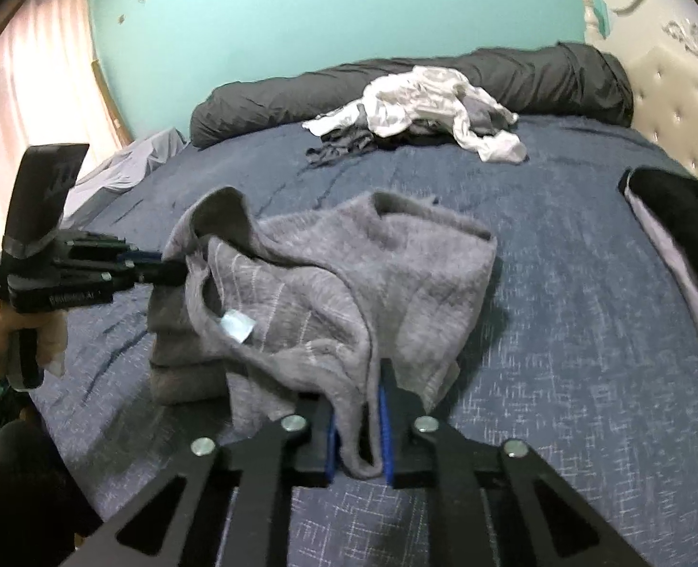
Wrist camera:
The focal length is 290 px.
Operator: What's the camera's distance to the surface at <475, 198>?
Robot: 385 mm, roughly.
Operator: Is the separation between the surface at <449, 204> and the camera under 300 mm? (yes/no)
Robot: no
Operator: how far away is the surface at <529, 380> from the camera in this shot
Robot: The camera is 179 mm from the surface at <529, 380>.
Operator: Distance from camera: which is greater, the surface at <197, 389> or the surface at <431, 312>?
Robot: Looks like the surface at <197, 389>.
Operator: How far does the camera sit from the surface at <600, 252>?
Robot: Approximately 247 mm.
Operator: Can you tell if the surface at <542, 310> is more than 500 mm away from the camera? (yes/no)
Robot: no
